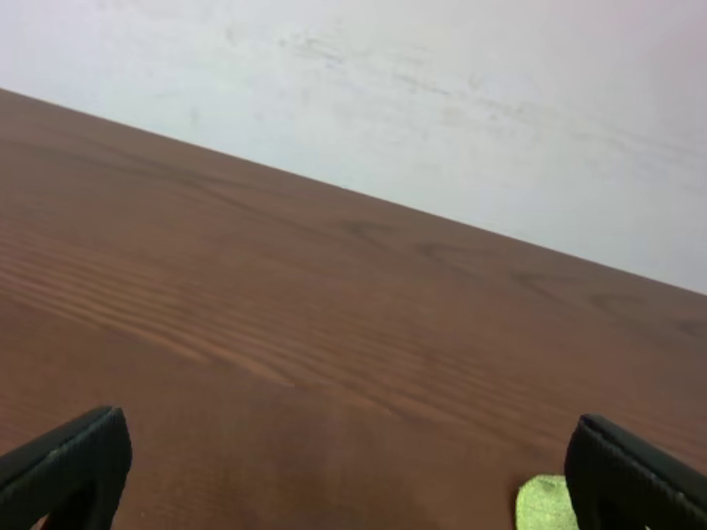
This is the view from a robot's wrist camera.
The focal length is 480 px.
The distance between the lens and the spot at (544, 457) is 13 inches.
The camera sees the spot at (68, 61) at a depth of 24 inches.
The difference in camera distance, the spot at (533, 68) minus the spot at (435, 499), is 10 inches.
The spot at (243, 309) appears at a camera distance of 15 inches.
